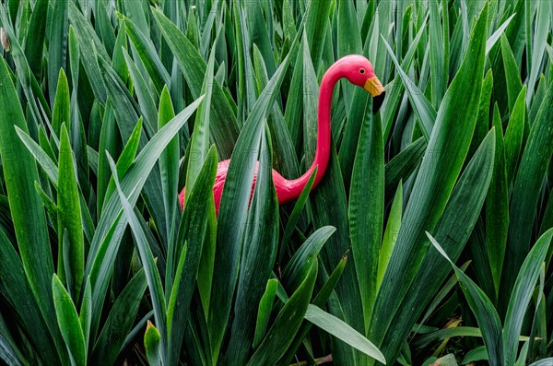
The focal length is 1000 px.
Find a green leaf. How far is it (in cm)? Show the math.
Pixel: (238, 208)
Endpoints: (216, 352), (288, 56)
Span in the image = sqrt((288 - 216)^2 + (352 - 56)^2) = 305 px
Physical span: about 61.8 cm
Distance from the camera = focal length * physical span / span in the image = 1000 * 61.8 / 305 = 202.6 cm
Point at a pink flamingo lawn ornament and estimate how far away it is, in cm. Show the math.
Pixel: (323, 148)
Endpoints: (217, 213), (372, 69)
Span in the image = sqrt((372 - 217)^2 + (213 - 69)^2) = 212 px
Physical span: about 45.5 cm
Distance from the camera = focal length * physical span / span in the image = 1000 * 45.5 / 212 = 214.6 cm
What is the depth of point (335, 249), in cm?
215.4
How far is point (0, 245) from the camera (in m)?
1.996
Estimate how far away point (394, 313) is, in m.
2.101
